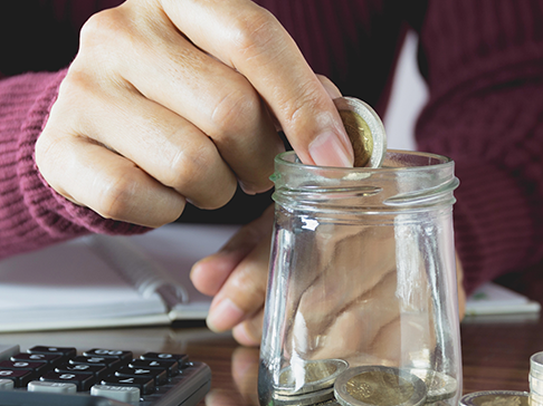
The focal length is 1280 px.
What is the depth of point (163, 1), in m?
0.428
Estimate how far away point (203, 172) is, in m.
0.419
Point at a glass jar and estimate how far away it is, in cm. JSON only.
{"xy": [361, 305], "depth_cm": 37.0}
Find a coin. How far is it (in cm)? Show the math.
Position in the image: (380, 392)
Edge pixels: (334, 387), (426, 395)
Apparent span = sqrt((426 - 334)^2 + (395 - 387)^2) = 92 px
Physical span: about 2.6 cm
Distance = focal length * physical span / apparent span = 1280 * 2.6 / 92 = 36.2 cm
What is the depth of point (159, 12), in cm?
43.4
